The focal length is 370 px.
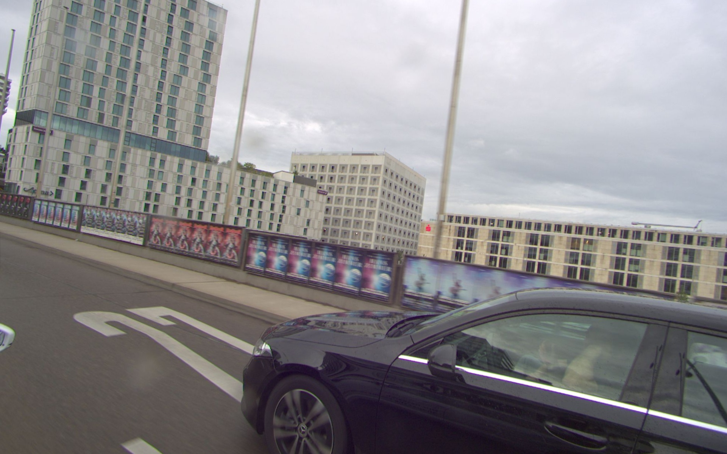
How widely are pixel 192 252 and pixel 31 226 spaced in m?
10.3

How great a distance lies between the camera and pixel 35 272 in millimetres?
7557

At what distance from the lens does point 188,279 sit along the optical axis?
27.4 ft

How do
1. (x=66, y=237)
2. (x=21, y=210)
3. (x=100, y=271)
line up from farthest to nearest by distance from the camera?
(x=21, y=210)
(x=66, y=237)
(x=100, y=271)

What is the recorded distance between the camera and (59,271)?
8.15 m

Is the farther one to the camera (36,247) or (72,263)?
(36,247)

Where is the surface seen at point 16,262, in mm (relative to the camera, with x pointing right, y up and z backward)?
(-7776, -541, -8334)

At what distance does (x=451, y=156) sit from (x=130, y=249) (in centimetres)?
969

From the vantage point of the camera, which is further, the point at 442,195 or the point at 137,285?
the point at 137,285

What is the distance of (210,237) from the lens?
30.3 feet

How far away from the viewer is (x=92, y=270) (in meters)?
8.61

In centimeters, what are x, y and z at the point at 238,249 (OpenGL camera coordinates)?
(-295, -27, -871)

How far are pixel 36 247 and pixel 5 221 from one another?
7.90 m

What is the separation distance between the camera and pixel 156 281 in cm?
779

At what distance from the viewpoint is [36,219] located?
47.0ft

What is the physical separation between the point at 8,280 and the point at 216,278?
12.0ft

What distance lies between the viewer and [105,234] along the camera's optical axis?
38.4 ft

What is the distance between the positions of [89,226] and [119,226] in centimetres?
177

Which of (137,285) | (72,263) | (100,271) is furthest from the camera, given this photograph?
(72,263)

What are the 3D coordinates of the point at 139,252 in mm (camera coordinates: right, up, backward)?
(-6555, -419, -10848)

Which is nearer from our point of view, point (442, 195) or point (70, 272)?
point (442, 195)

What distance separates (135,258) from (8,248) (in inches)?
135

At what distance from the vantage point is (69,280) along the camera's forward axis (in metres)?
7.24
